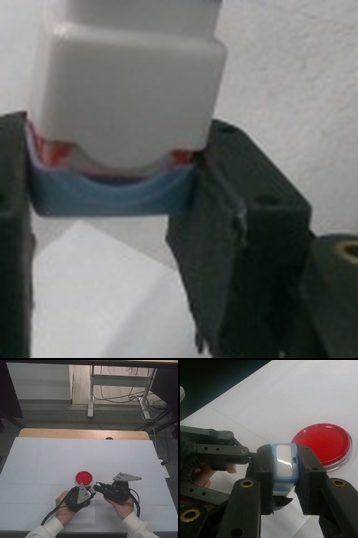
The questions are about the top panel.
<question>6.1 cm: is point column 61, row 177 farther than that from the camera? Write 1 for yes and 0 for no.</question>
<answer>1</answer>
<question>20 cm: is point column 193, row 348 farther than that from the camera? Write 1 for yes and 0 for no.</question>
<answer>0</answer>
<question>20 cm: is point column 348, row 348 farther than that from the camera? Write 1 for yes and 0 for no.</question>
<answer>0</answer>
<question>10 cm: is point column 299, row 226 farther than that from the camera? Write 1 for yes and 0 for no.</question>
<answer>0</answer>
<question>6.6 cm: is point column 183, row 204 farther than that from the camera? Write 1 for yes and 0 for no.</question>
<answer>1</answer>
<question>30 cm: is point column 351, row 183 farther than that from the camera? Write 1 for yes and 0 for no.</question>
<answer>0</answer>
